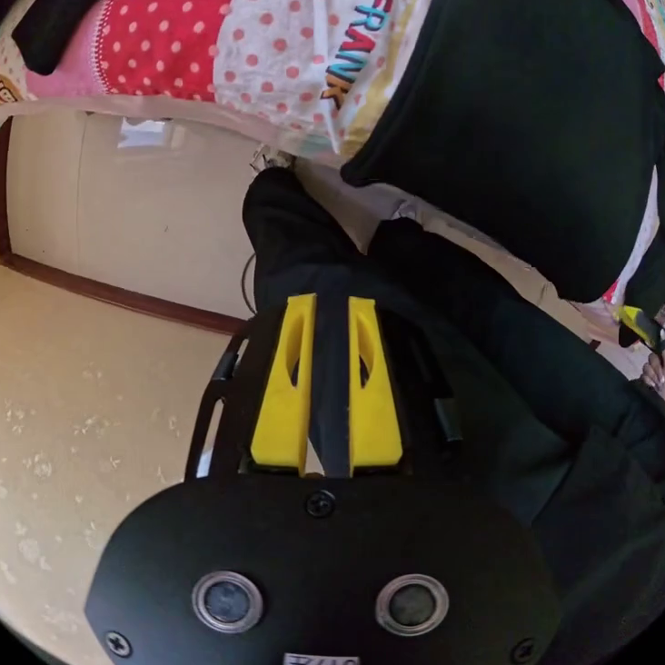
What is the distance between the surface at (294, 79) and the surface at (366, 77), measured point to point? 0.052 metres
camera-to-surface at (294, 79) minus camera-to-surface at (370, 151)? -0.053 metres
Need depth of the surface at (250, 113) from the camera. 0.158 metres
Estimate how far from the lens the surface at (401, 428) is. 0.072 metres
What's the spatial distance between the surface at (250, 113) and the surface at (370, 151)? 0.108 metres
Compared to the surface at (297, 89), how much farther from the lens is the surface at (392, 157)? 0.051 metres
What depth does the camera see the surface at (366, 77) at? 0.124 metres
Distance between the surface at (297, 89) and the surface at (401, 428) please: 0.213 metres
